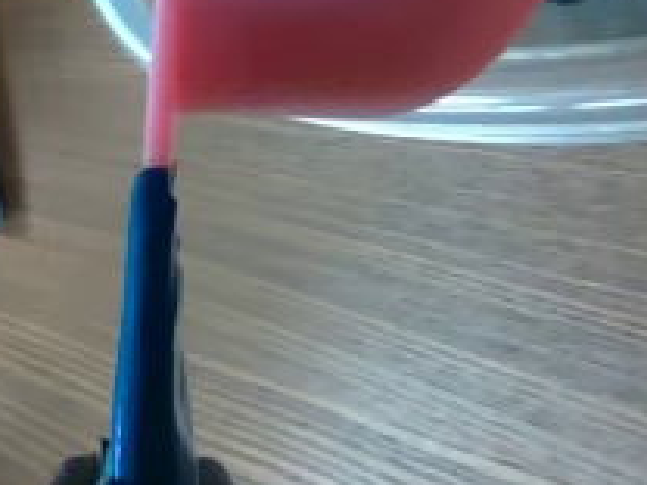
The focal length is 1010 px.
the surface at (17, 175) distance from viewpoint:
373 millimetres
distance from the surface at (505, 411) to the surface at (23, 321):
220 millimetres
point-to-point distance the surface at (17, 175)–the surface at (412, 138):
187 millimetres
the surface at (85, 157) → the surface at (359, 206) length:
120 millimetres
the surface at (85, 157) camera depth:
338 millimetres
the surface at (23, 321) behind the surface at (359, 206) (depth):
137 millimetres
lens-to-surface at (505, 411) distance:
250 millimetres
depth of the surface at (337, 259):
272 millimetres
